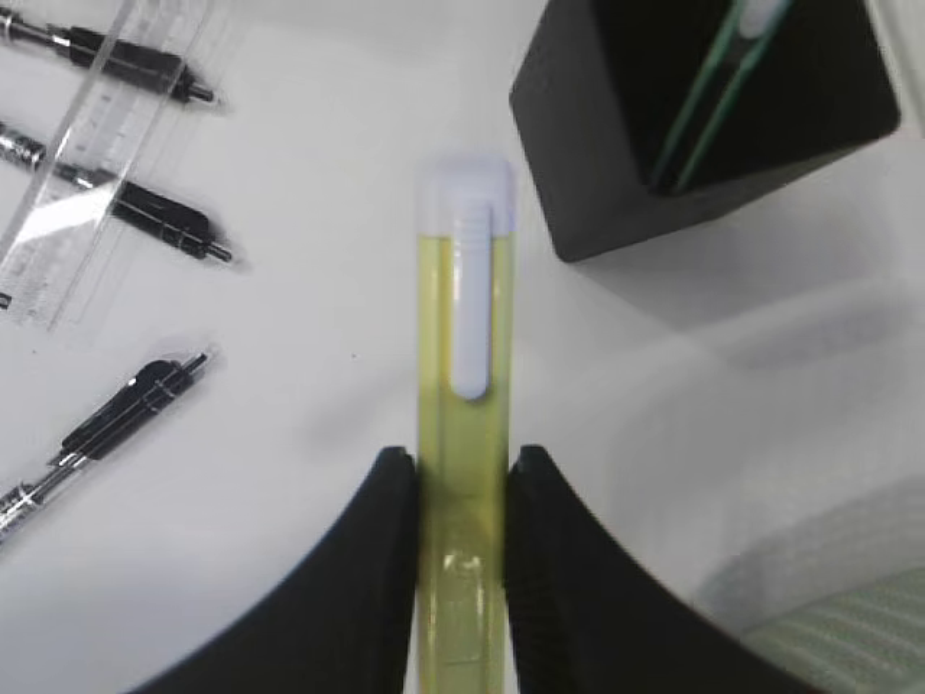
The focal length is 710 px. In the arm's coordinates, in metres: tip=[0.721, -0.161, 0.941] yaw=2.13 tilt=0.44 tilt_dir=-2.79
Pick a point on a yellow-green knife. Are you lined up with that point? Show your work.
Yellow-green knife: at (463, 333)
Spot straight below the gripper: (458, 469)
Gap right in the picture ~ -0.001 m
Gap up in the picture ~ 0.023 m
Picture right, in the arm's axes = (cos(yaw), sin(yaw)) = (cos(2.13), sin(2.13)) = (-0.531, 0.848)
Picture up, in the arm's axes = (-sin(yaw), cos(yaw)) = (-0.848, -0.531)
Move = gap right * picture right + gap up * picture up = -0.001 * (-0.531, 0.848) + 0.023 * (-0.848, -0.531) = (-0.019, -0.013) m
New position = tip + move = (0.721, -0.161) + (-0.019, -0.013) = (0.702, -0.174) m
Distance to move = sqrt((-0.019)**2 + (-0.013)**2) = 0.023 m
Lined up (within 0.02 m)? 0.023 >= 0.02, so no
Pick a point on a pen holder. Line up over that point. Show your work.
Pen holder: at (607, 161)
Spot straight below the gripper: (458, 469)
Gap right in the picture ~ 0.050 m
Gap up in the picture ~ 0.069 m
Picture right, in the arm's axes = (cos(yaw), sin(yaw)) = (cos(2.13), sin(2.13)) = (-0.531, 0.848)
Picture up, in the arm's axes = (-sin(yaw), cos(yaw)) = (-0.848, -0.531)
Move = gap right * picture right + gap up * picture up = 0.050 * (-0.531, 0.848) + 0.069 * (-0.848, -0.531) = (-0.085, 0.006) m
New position = tip + move = (0.721, -0.161) + (-0.085, 0.006) = (0.636, -0.155) m
Distance to move = sqrt((-0.085)**2 + 0.006**2) = 0.085 m
Already lined up (within 0.02 m)? 0.085 >= 0.02, so no
